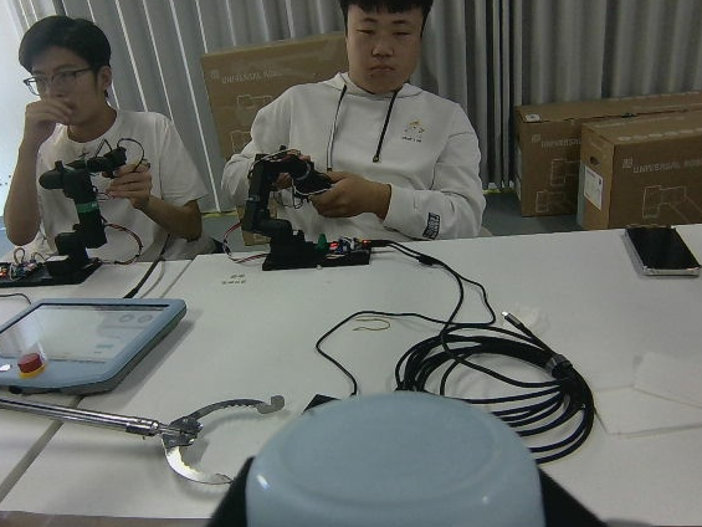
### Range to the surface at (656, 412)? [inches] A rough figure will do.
I'd estimate 25 in.

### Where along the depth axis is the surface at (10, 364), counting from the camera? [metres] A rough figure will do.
0.80 m, roughly.

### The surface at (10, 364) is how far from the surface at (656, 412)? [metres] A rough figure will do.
Roughly 0.83 m.

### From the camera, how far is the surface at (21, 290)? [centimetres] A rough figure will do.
About 110 cm from the camera.

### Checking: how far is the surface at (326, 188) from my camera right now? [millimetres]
Somewhere near 1217 mm.

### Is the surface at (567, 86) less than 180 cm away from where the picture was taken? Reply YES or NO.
NO

